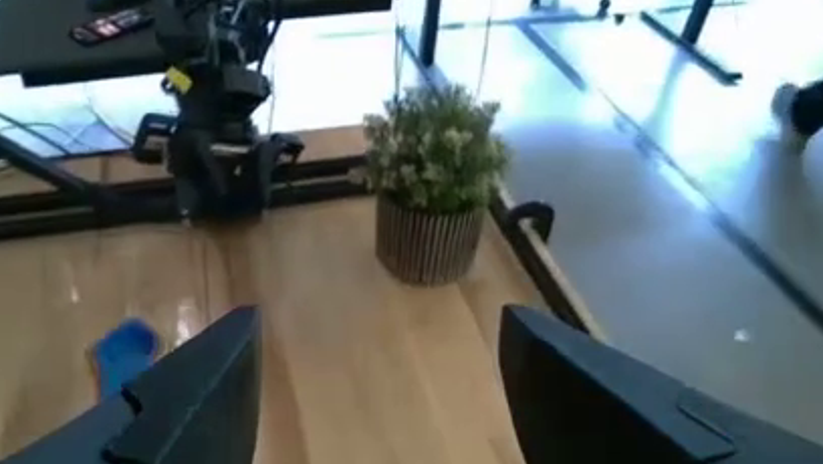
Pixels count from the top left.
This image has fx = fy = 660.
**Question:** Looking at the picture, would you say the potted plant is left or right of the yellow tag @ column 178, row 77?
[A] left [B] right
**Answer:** [B] right

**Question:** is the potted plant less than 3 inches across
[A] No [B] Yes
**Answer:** [A] No

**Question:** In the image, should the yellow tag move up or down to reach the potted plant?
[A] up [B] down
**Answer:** [B] down

